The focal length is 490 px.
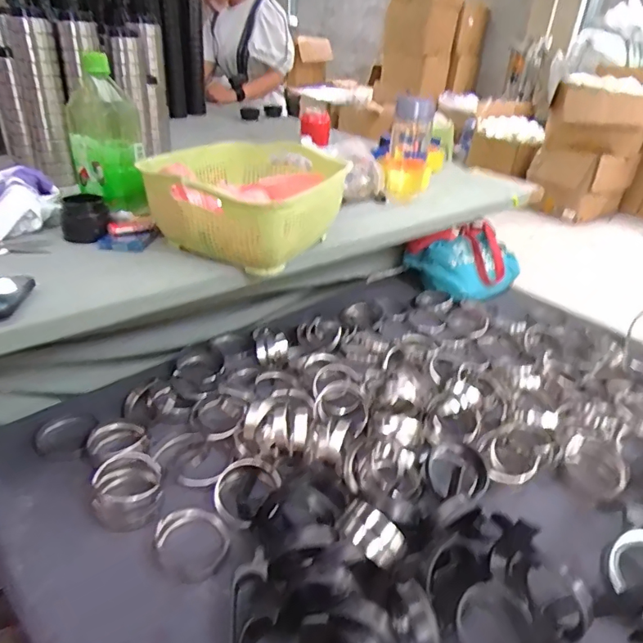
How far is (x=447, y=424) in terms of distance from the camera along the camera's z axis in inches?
25.12

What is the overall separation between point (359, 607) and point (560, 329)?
0.70 metres

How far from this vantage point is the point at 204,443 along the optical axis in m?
0.61

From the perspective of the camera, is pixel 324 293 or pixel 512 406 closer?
pixel 512 406

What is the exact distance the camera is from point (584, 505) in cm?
58.7

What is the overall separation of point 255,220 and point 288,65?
2.28 metres

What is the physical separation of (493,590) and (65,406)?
57.2cm

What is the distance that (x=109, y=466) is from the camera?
544mm

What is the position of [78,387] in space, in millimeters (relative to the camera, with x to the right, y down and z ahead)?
(-365, 99, 730)

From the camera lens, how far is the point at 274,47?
2.35m

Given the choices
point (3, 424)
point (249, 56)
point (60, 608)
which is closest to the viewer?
point (60, 608)

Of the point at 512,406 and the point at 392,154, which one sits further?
the point at 392,154

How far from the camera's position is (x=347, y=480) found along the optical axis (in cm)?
55.3

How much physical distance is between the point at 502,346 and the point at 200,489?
56.6cm

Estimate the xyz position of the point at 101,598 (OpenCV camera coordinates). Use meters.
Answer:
(-0.199, 0.250, 0.440)

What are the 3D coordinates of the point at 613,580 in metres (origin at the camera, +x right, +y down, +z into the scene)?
(0.284, 0.251, 0.472)

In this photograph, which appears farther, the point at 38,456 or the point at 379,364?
the point at 379,364

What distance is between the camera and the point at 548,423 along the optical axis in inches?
24.54

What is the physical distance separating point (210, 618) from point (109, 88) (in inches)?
28.63

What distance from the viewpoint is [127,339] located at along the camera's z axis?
73.9 centimetres

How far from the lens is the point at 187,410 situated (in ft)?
2.13

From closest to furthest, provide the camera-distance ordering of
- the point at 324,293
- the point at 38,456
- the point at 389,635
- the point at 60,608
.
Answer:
the point at 389,635 < the point at 60,608 < the point at 38,456 < the point at 324,293

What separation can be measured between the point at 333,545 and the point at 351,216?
0.54 metres
